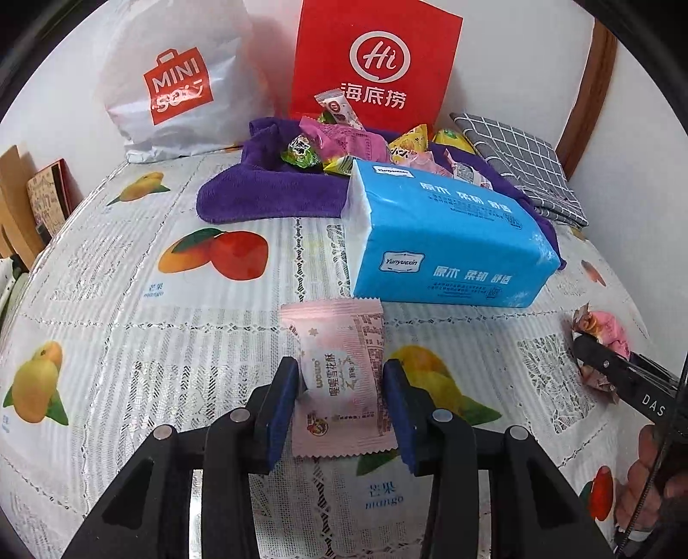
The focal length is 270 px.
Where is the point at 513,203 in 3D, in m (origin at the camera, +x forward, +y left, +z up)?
(0.179, -0.148, 0.081)

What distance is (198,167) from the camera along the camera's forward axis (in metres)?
0.262

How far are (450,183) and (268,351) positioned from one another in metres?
0.166

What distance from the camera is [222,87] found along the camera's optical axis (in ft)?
0.743

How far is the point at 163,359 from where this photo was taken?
0.384 ft

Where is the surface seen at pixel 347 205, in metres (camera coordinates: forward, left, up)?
(0.192, -0.006, 0.070)

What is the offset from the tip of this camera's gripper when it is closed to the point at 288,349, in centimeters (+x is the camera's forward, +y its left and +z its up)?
(0.4, 2.6, 0.8)

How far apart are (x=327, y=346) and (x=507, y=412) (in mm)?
115

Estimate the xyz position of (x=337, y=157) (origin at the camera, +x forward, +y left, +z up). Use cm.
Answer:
(20.8, 0.1, 12.4)

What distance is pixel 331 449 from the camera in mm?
101

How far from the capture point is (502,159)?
0.350 meters

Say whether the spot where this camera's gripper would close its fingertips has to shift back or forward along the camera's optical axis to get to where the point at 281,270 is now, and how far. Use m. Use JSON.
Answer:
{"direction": "forward", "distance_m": 0.040}

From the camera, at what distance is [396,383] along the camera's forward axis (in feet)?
0.312

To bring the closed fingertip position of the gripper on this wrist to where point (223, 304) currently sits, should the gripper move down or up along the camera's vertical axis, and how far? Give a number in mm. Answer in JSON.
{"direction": "up", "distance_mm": 31}

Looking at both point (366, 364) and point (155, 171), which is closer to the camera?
point (366, 364)

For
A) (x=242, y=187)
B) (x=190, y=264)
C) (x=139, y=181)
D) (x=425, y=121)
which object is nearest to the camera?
(x=190, y=264)

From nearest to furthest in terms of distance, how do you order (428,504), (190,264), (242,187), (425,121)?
(428,504) → (190,264) → (242,187) → (425,121)

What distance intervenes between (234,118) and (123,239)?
0.220m

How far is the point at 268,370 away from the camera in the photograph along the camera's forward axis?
12.5 cm

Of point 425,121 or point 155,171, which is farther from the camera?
point 425,121

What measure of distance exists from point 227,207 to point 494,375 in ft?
0.738

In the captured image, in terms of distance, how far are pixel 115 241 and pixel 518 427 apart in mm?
289

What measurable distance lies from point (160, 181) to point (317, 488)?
0.329 m

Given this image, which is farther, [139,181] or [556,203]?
[556,203]

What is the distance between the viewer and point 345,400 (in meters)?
0.107

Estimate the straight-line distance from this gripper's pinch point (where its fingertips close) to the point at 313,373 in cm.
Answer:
2.4

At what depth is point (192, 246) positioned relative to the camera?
0.172 meters
